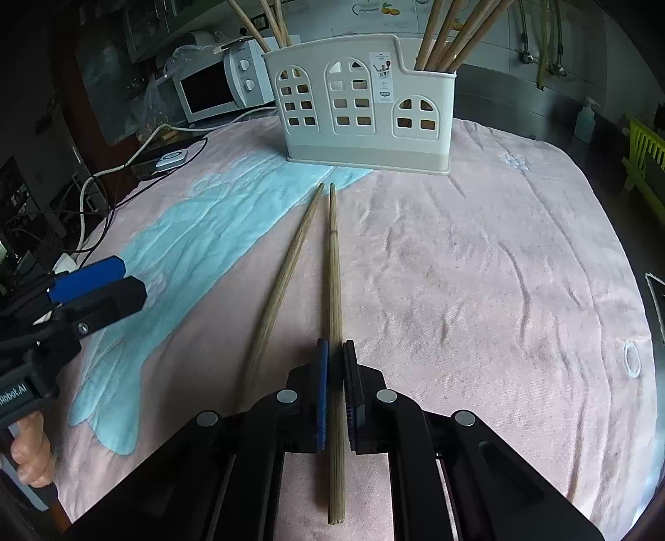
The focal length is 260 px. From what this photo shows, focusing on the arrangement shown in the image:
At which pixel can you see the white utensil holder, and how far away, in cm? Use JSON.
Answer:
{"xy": [366, 104], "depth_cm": 19.7}

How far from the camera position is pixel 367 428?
0.228 ft

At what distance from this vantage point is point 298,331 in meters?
0.144

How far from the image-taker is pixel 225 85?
0.610 m

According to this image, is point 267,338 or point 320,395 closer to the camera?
point 320,395

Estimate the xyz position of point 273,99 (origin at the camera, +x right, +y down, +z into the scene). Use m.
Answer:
(-0.188, -0.596, 0.661)

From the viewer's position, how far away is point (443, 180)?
22.0 cm

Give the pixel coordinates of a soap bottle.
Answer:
(584, 121)

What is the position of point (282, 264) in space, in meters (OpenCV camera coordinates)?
(-0.034, -0.013, 0.178)

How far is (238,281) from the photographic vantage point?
0.577 feet

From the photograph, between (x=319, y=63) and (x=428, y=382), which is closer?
(x=428, y=382)

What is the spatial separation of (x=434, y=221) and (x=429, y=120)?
0.340 feet

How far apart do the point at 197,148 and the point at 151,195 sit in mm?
182

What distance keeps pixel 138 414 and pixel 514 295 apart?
259 millimetres

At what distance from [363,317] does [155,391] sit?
14.5cm

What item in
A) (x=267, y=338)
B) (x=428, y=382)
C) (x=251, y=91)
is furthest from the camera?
(x=251, y=91)

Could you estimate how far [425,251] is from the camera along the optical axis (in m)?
0.165

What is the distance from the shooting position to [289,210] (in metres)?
0.218

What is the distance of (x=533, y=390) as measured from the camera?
0.314 ft
